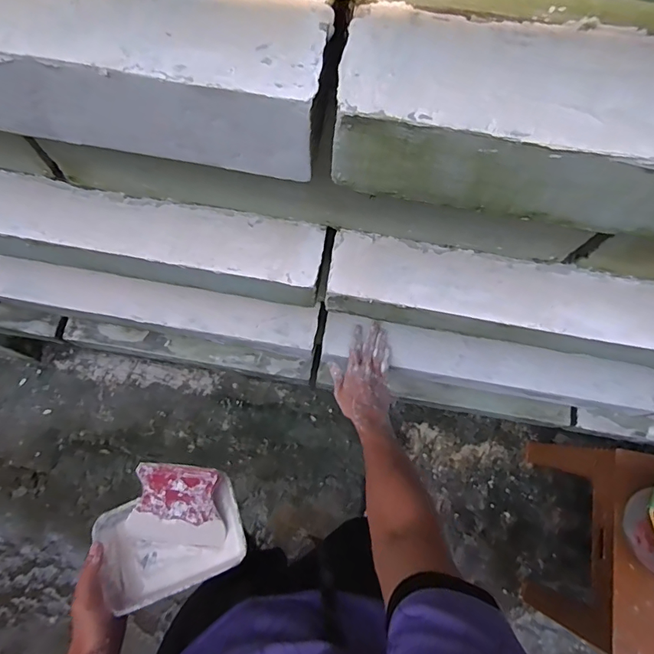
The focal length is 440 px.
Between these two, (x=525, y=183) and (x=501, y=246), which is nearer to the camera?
(x=525, y=183)

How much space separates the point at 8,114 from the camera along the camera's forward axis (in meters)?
0.31

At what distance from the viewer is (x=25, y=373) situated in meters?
1.49

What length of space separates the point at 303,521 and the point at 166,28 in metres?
1.42

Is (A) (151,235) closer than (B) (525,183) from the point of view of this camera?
No

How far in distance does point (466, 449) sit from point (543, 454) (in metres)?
0.24

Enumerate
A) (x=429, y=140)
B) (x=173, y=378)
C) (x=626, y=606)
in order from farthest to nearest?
(x=173, y=378) → (x=626, y=606) → (x=429, y=140)

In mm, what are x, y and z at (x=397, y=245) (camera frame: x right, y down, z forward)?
(85, -98, 536)

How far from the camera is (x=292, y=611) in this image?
0.52m

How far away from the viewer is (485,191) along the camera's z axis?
11.81 inches

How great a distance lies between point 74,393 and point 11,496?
35.6 cm

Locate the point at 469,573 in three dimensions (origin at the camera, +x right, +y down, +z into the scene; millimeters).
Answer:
(445, 767, 1385)

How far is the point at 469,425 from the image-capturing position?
5.053 ft

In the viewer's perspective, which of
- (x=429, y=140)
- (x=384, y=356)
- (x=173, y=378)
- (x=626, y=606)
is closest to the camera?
(x=429, y=140)

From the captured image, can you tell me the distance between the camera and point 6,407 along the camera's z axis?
1455 mm

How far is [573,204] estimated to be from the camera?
0.30 meters

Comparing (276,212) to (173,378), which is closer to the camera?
(276,212)

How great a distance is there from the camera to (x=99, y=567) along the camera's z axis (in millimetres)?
501

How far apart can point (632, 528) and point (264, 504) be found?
0.99 metres

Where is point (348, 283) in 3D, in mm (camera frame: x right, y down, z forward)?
(26, -51, 526)

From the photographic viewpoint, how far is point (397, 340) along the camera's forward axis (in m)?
0.79

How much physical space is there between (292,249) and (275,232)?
3.2 cm

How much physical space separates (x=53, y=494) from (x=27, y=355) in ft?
1.51
